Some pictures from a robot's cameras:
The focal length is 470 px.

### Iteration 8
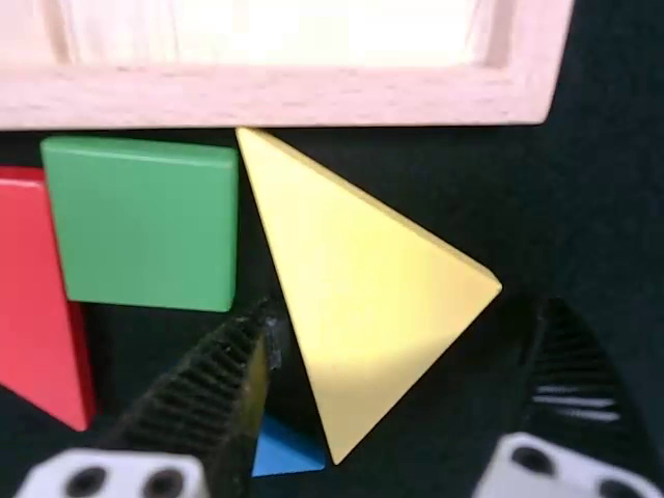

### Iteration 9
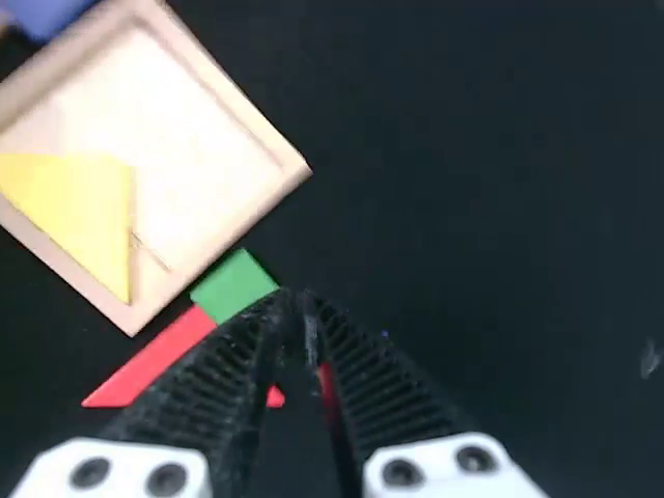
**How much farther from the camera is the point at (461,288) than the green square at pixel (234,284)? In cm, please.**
4.4 centimeters


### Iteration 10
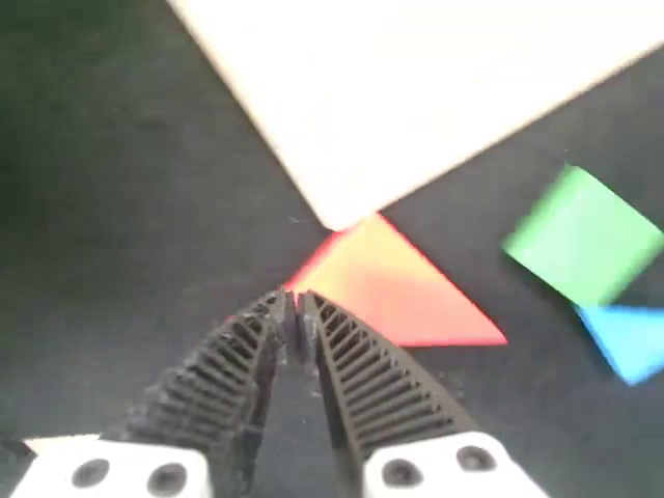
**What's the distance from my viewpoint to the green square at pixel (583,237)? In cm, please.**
15.4 centimeters

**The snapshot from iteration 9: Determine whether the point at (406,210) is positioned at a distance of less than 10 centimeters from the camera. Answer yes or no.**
no

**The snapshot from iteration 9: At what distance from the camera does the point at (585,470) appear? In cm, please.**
30.5 centimeters


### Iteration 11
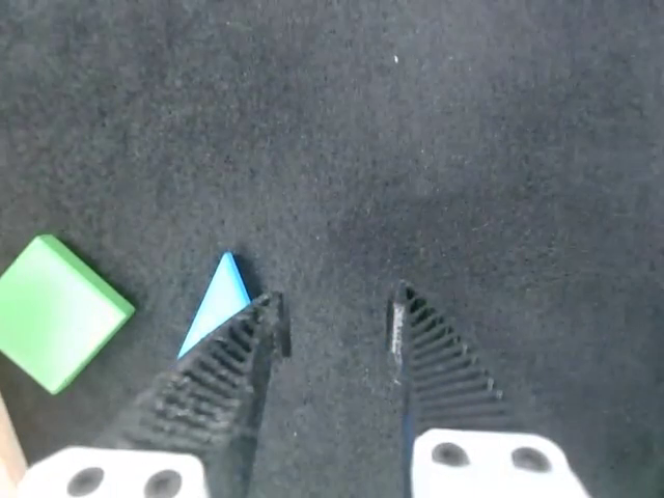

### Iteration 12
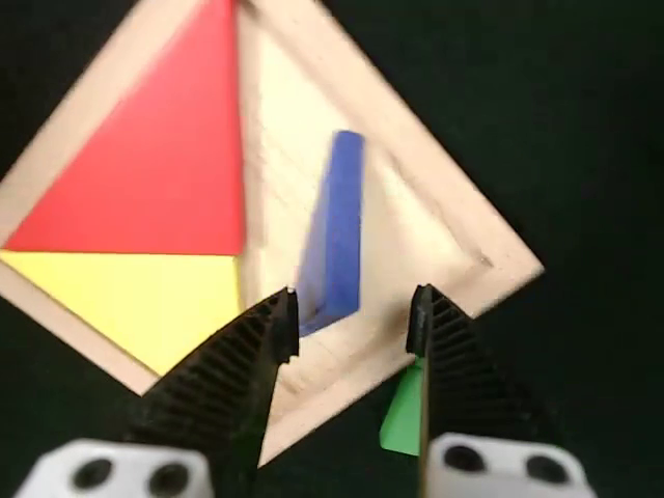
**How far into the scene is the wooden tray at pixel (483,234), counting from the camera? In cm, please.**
13.6 centimeters


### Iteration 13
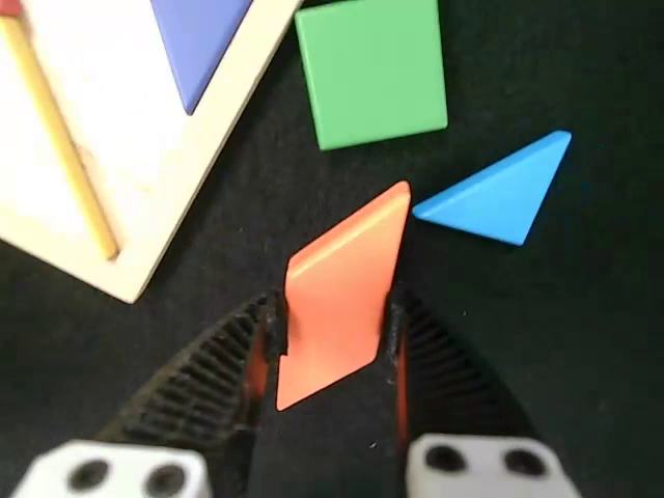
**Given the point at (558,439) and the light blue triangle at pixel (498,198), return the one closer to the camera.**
the light blue triangle at pixel (498,198)

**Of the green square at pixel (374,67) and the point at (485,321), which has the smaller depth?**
the green square at pixel (374,67)

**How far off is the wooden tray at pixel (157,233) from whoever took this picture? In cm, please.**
13.9 centimeters

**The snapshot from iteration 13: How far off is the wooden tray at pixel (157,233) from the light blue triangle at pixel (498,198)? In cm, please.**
10.0 centimeters

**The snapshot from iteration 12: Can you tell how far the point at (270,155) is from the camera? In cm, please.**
12.8 centimeters

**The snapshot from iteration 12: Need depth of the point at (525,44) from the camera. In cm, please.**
11.9 centimeters

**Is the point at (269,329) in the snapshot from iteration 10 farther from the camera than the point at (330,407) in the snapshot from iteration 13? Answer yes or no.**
no

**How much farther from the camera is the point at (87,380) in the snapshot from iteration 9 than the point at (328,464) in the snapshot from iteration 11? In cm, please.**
6.8 centimeters

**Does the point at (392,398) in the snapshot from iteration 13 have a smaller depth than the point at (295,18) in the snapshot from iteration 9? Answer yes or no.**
yes

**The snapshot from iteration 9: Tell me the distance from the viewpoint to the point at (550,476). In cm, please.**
29.7 centimeters

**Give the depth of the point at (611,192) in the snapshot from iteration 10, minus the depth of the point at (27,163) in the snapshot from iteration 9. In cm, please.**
-6.4 centimeters

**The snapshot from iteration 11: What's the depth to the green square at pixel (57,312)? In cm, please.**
14.0 centimeters

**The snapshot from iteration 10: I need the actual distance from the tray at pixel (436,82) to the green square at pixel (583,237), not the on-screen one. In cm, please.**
7.0 centimeters

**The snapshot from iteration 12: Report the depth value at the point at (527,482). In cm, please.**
7.1 centimeters

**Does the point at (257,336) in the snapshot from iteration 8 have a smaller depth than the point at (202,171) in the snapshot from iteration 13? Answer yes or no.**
yes

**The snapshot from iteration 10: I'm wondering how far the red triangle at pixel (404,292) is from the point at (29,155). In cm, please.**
12.7 centimeters

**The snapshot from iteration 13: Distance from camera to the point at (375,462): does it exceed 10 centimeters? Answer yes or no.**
yes

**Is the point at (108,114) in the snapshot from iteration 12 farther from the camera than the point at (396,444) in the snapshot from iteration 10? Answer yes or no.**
yes

